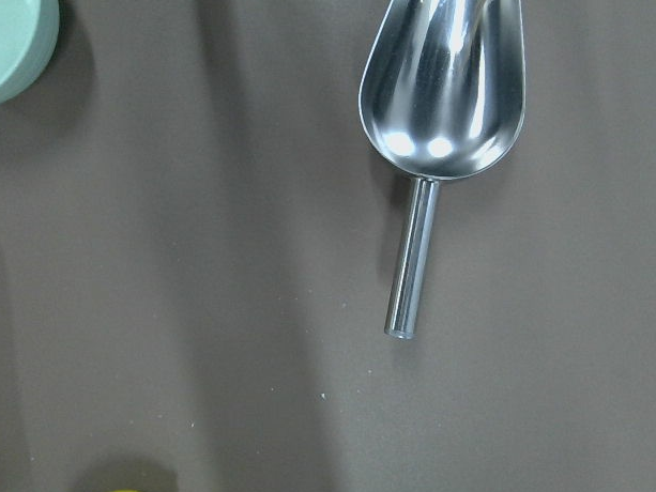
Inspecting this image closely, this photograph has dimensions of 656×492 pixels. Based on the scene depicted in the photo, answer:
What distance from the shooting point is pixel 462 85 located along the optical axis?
30.5 centimetres

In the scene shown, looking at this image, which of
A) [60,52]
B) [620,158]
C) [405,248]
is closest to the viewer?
[405,248]

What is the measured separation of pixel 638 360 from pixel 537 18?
23.6 cm

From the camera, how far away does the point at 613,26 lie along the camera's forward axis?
0.32m

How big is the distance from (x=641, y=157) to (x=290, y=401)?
287 millimetres

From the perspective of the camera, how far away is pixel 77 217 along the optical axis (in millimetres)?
353

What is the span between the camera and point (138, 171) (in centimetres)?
34.7

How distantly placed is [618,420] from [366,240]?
0.687ft

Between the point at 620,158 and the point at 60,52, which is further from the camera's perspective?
the point at 60,52

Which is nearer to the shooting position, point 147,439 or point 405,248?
point 405,248

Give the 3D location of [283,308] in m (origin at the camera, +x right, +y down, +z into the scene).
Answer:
(-0.031, 0.044, 0.345)

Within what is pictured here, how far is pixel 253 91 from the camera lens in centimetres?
33.7

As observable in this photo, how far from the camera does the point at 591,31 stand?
0.32 m

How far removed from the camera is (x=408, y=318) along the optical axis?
28.4 centimetres

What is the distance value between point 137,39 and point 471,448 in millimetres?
364

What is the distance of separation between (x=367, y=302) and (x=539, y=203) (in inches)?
5.21

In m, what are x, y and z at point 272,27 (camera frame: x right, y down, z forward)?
(-0.037, -0.147, 0.334)

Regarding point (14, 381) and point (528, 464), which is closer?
point (528, 464)

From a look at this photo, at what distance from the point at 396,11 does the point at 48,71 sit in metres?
0.24

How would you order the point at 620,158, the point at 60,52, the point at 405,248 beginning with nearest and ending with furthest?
the point at 405,248, the point at 620,158, the point at 60,52

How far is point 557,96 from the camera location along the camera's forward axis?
0.32m

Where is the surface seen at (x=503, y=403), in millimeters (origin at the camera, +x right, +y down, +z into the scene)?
(120, 108, 337)

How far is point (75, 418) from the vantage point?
1.189 ft
